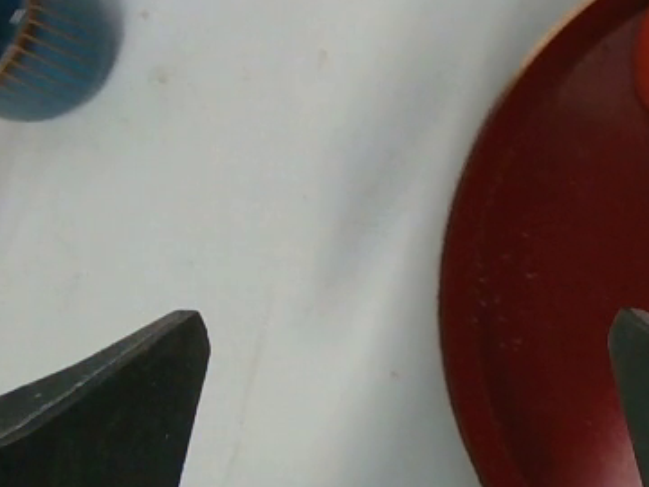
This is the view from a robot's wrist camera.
the red tray near (583, 350) observed depth: 11 inches
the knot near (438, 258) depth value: not in the image
